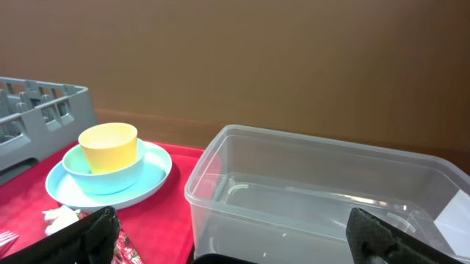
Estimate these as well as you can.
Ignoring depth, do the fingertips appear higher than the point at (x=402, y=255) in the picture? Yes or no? Yes.
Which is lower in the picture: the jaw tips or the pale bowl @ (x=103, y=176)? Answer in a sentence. The jaw tips are lower in the picture.
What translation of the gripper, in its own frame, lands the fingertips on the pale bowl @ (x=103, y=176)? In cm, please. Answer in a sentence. The TCP reaches the pale bowl @ (x=103, y=176) after a tool-frame translation of 17.5 cm to the left, 11.6 cm down and 19.1 cm forward.
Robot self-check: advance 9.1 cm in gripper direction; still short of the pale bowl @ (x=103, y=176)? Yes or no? Yes
